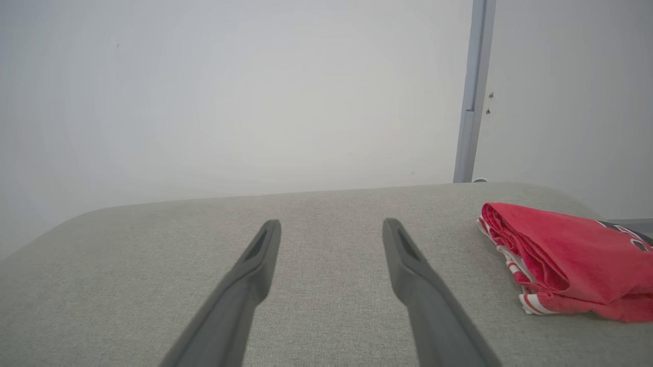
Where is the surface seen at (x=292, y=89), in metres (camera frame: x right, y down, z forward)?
(-0.079, -0.222, 0.610)

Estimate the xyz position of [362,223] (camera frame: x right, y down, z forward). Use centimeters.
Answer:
(5.6, 6.3, 38.3)

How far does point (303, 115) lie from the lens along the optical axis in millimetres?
636

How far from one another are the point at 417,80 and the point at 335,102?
19.3cm

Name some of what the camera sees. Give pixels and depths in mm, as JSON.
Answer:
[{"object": "garment", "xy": [572, 260], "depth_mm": 230}]

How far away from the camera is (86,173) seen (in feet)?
2.469

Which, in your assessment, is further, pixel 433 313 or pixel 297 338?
pixel 297 338

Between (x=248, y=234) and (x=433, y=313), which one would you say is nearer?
(x=433, y=313)

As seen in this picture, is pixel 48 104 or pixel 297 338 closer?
pixel 297 338

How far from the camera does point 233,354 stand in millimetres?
63

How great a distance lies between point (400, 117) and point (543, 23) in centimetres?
36.8

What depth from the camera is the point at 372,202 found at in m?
0.438

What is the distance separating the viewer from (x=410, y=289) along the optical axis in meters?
0.077

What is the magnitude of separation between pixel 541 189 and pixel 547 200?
4.9cm

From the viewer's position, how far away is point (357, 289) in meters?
0.277

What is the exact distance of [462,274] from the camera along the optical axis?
28.0 cm

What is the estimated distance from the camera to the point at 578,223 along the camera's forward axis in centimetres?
28.0

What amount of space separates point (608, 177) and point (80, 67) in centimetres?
144.6
